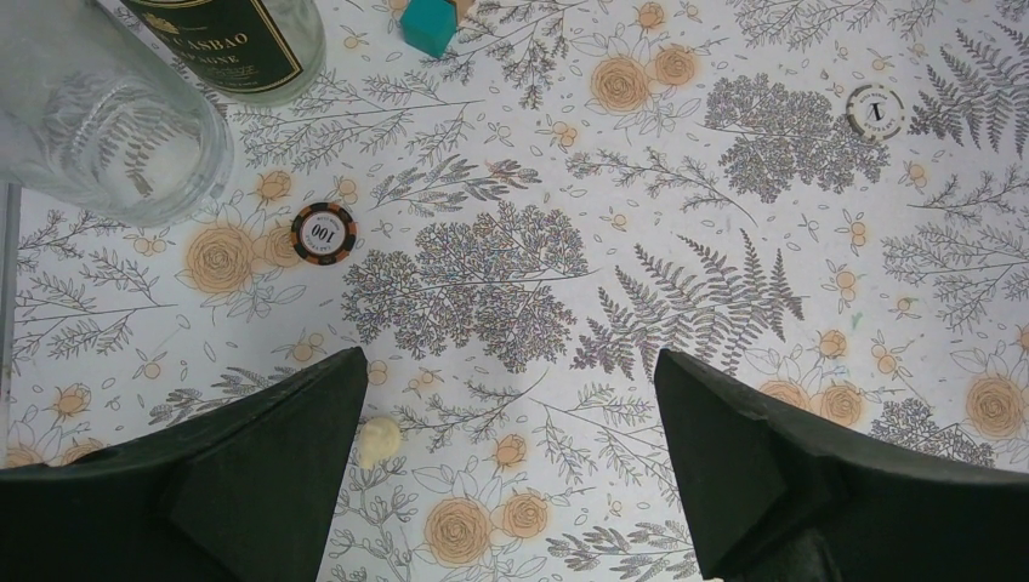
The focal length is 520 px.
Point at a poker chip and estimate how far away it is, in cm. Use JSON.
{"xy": [323, 233], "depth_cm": 32.1}
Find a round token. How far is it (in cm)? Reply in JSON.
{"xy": [873, 103], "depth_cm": 35.4}
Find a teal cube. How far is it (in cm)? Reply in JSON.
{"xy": [426, 29], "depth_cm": 31.7}
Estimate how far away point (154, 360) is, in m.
0.310
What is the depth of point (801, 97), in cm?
35.4
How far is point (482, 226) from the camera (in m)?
0.331
